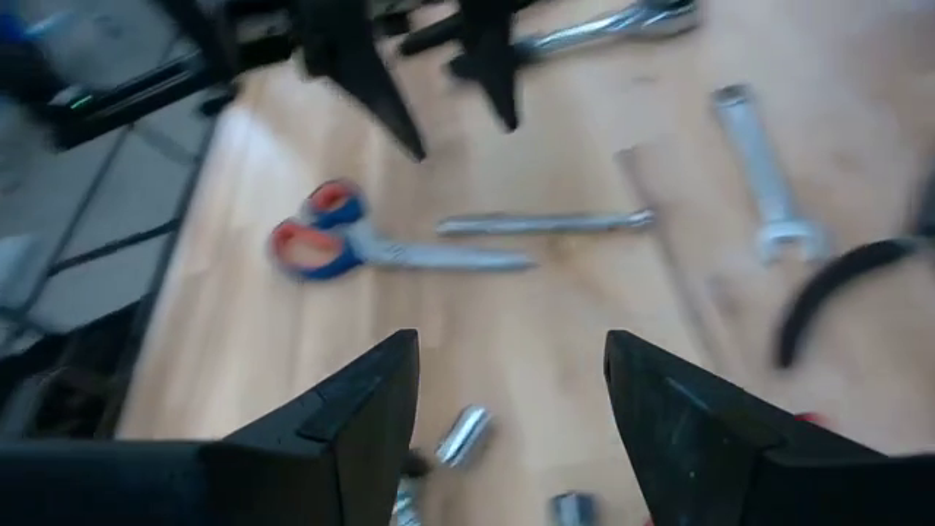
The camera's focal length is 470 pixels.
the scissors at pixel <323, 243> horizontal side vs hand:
left
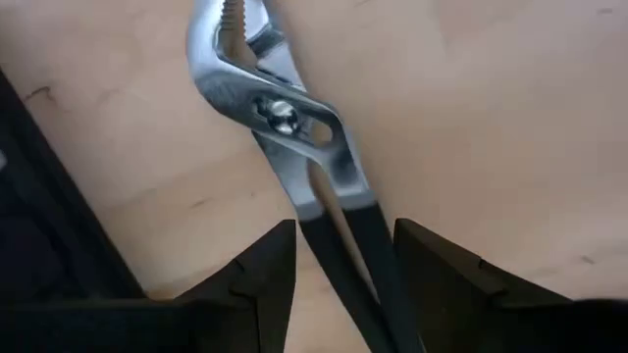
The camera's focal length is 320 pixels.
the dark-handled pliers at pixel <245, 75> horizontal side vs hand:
left
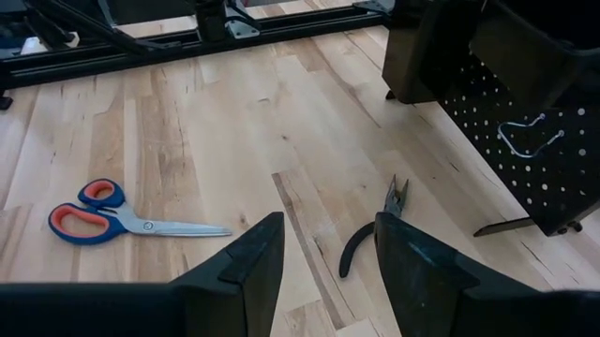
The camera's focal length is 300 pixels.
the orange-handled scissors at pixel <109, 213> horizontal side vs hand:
left
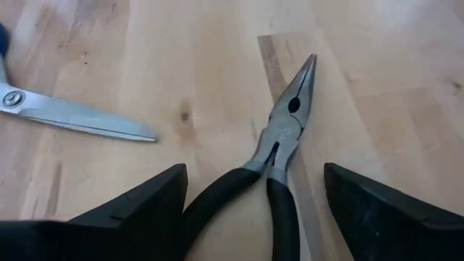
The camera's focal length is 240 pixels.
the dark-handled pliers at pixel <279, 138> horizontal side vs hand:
right
